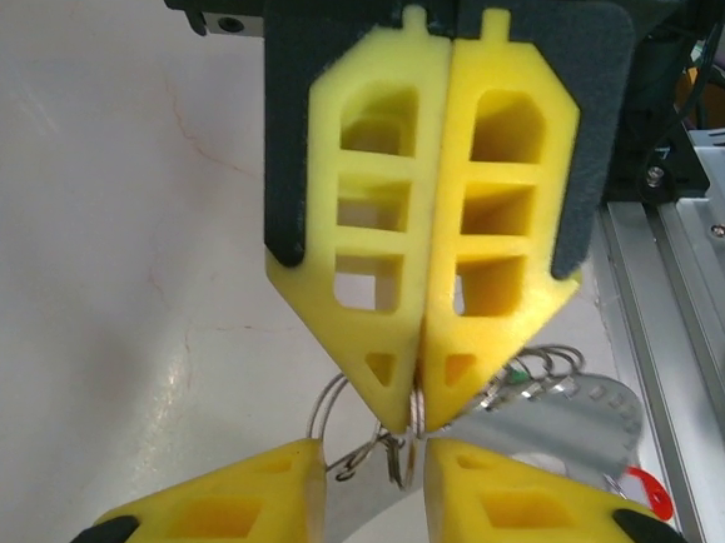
Input: Would you say pixel (615, 96) sits under 10 centimeters away from the camera?
Options: No | Yes
Output: Yes
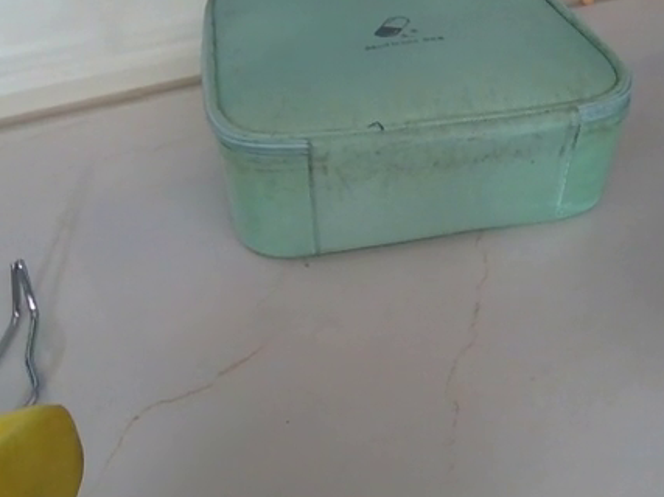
Input: Would you say pixel (579, 334) sits under 20 centimeters away from the camera?
Options: Yes | No
Output: No
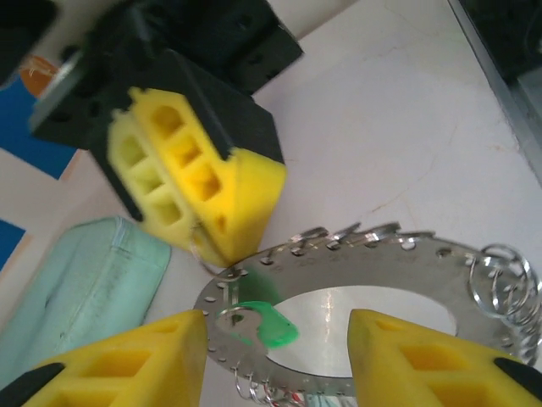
Input: Would you say pixel (73, 236) sits under 80 centimeters away from the camera?
Options: No | Yes
Output: Yes
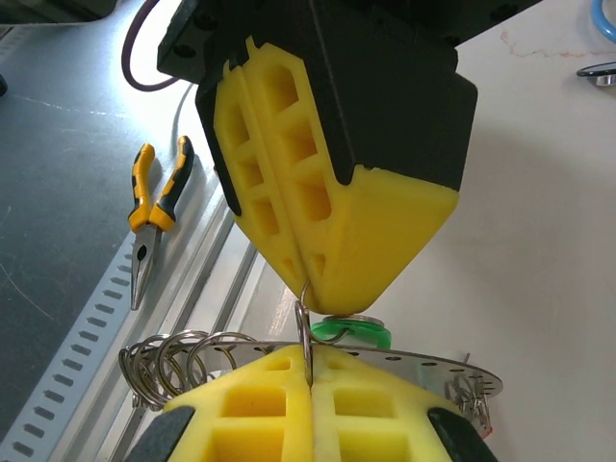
Input: Would you say pixel (381, 376) sits under 3 centimeters away from the camera?
Options: No | Yes
Output: No
